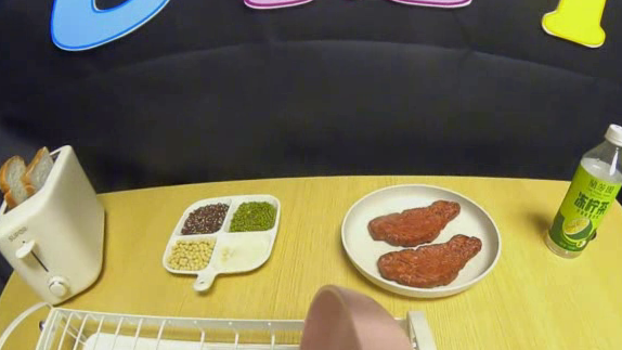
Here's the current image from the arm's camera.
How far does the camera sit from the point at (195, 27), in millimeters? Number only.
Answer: 520
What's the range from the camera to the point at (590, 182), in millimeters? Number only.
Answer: 317
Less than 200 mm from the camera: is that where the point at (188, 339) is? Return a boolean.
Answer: False
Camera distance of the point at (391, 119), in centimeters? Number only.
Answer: 60.7
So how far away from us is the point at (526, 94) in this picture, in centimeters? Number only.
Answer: 56.5
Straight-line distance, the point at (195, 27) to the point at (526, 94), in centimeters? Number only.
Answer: 59.4
